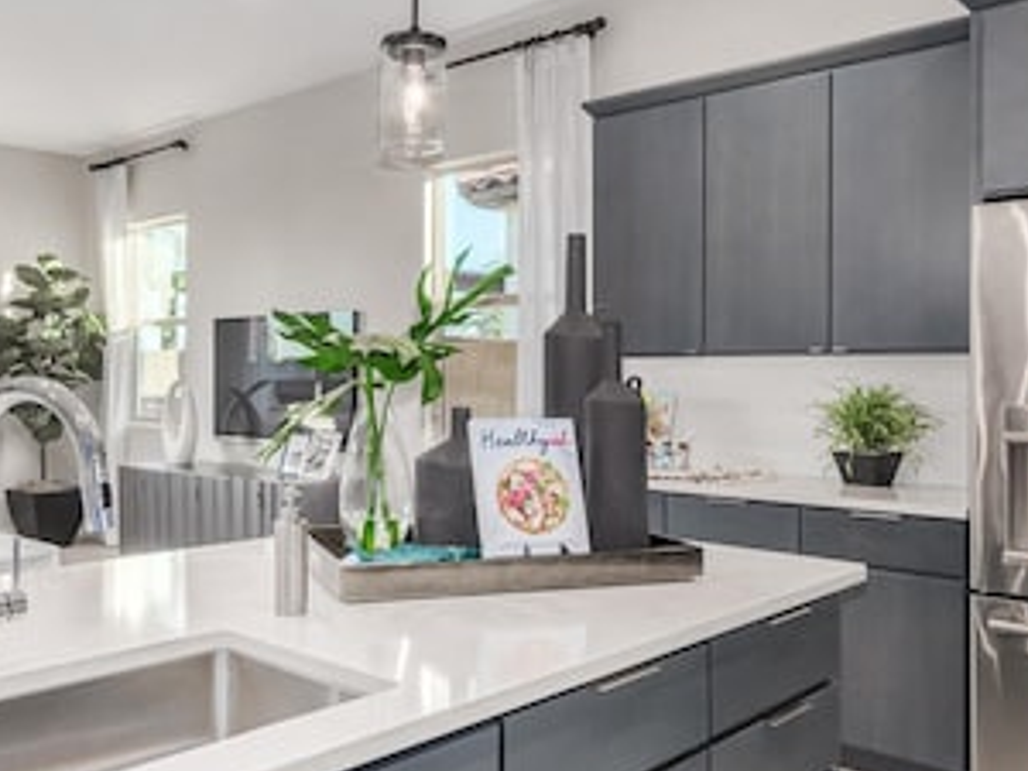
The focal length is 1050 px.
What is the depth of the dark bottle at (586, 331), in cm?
197.0
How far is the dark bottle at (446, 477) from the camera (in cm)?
188.7
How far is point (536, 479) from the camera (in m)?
1.852
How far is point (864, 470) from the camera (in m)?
3.443
